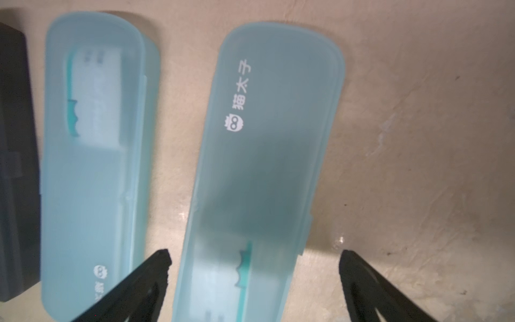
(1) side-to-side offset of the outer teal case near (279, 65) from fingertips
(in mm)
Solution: Right: 16 millimetres.
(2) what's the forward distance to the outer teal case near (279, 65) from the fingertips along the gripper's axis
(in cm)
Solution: Approx. 7 centimetres.
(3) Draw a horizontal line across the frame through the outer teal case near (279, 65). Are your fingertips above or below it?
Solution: Below.
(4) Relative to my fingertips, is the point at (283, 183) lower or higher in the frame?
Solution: Higher.
